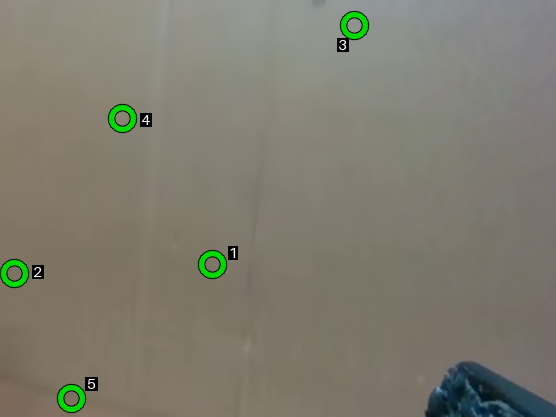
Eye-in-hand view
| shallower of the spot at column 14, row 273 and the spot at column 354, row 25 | The spot at column 354, row 25 |
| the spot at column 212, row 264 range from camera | 703 millimeters |
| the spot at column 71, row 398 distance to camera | 746 millimeters |
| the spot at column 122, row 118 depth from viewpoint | 709 millimeters |
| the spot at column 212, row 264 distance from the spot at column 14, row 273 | 294 millimeters |
